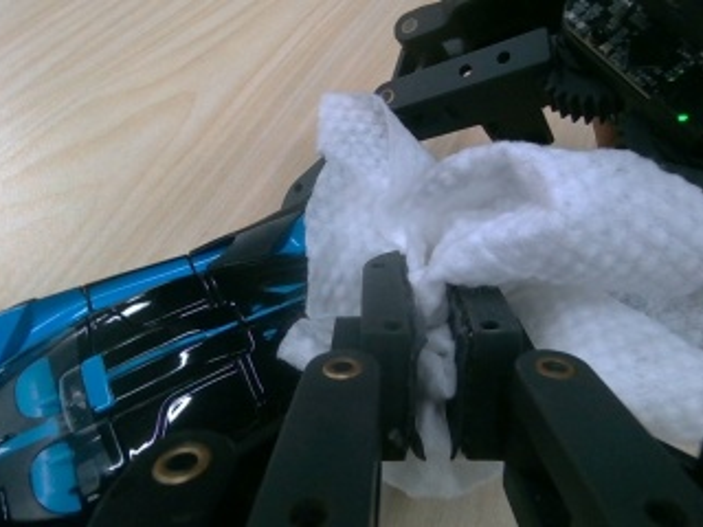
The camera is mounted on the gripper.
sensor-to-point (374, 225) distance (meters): 0.099
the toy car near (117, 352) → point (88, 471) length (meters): 0.022
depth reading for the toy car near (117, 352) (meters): 0.097
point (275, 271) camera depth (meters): 0.105
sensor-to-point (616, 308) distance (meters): 0.083
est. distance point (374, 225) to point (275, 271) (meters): 0.024
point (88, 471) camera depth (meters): 0.092
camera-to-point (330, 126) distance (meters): 0.105
